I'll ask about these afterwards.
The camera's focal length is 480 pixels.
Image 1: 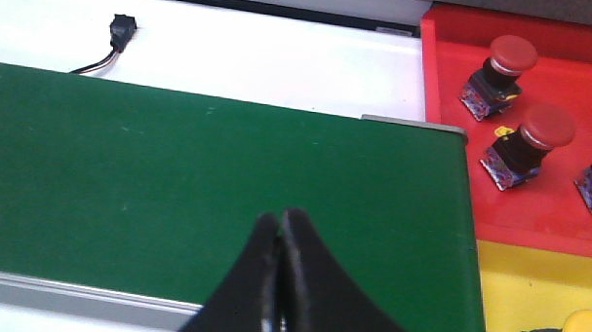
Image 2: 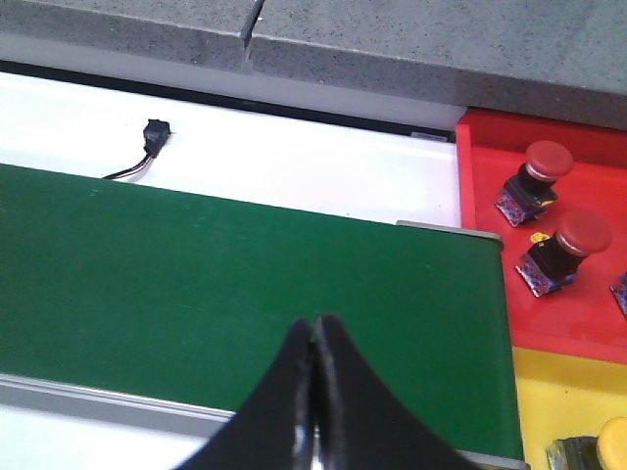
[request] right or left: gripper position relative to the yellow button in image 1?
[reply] left
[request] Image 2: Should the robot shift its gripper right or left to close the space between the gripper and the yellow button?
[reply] right
